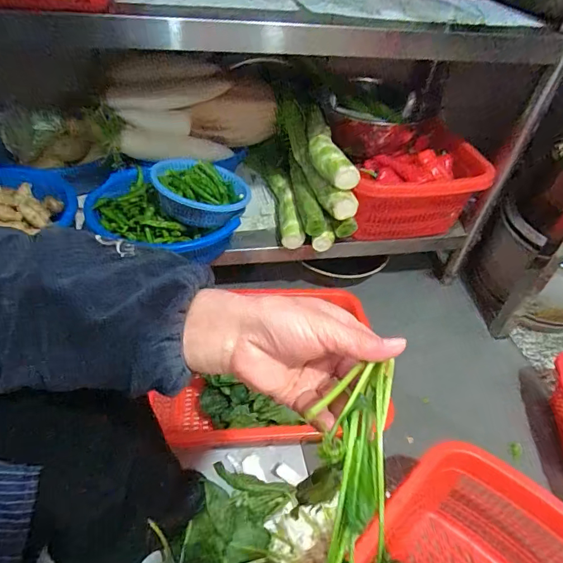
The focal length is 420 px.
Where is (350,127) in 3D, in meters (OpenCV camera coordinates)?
(0.165, -0.368, 0.996)

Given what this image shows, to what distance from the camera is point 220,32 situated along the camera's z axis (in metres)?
0.635

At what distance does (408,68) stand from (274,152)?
0.427 metres

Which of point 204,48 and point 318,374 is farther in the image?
point 204,48

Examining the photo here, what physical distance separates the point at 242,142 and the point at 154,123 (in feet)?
0.721

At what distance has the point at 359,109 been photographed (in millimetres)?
1032

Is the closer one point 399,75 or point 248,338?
point 248,338

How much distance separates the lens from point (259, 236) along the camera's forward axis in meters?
0.976

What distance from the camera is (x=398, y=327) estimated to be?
40.26 inches

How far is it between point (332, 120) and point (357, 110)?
0.084 m

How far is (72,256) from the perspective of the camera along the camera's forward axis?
0.972 feet

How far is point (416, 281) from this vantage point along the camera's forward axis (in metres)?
1.148

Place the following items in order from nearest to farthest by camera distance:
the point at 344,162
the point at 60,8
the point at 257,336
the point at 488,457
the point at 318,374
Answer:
the point at 257,336, the point at 318,374, the point at 60,8, the point at 488,457, the point at 344,162

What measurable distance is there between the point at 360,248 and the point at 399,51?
0.431 metres

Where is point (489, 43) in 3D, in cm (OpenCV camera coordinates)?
(36.5, -41.8, 73.1)

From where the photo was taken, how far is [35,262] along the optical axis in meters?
0.288

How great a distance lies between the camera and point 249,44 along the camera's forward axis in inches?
25.40

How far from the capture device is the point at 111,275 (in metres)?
0.284

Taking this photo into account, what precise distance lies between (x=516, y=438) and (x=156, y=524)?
69.6 centimetres

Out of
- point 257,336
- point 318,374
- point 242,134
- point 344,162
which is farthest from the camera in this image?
point 242,134

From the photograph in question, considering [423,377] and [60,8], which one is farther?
[423,377]

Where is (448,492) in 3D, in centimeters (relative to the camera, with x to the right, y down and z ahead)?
(27.8, 35.1, 69.4)

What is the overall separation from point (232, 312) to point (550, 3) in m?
1.113
